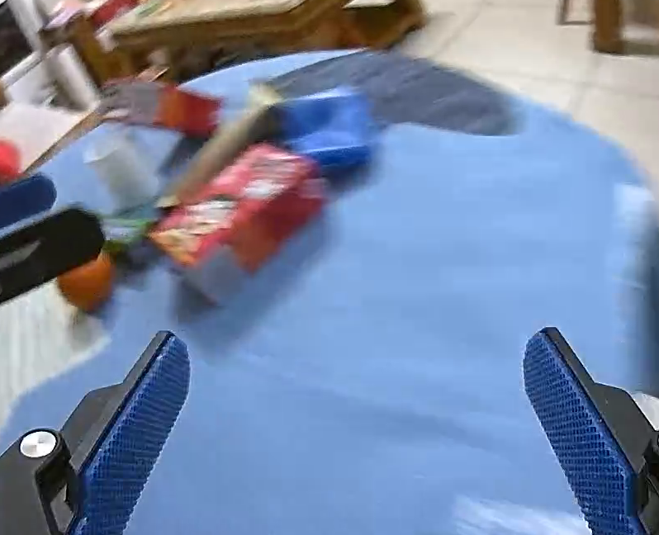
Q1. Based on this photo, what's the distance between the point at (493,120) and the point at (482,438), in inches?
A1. Roughly 7.7in.

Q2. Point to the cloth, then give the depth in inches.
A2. (348,485), 7.3in

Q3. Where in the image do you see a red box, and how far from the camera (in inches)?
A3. (241,213), 10.7in

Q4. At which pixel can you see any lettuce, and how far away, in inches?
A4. Can't see any lettuce.

